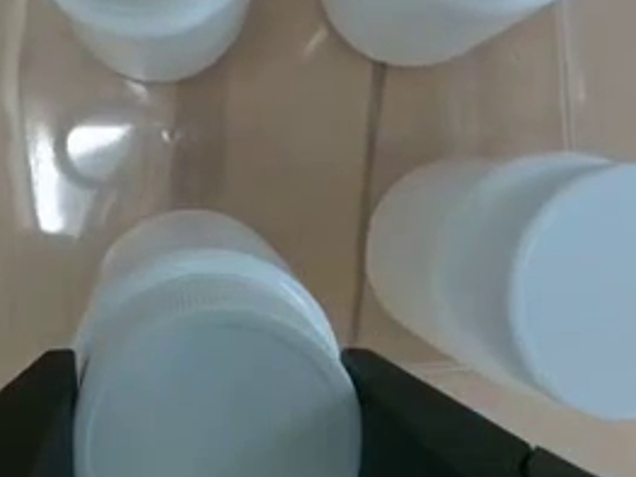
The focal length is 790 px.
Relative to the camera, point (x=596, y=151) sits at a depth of 20cm.
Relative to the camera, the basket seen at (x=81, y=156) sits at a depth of 18cm.
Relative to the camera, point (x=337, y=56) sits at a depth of 19cm.
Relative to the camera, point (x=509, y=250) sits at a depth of 12cm.
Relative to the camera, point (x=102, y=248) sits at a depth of 18cm.
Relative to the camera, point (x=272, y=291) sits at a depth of 11cm.
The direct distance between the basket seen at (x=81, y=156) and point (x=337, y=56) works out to 6cm.
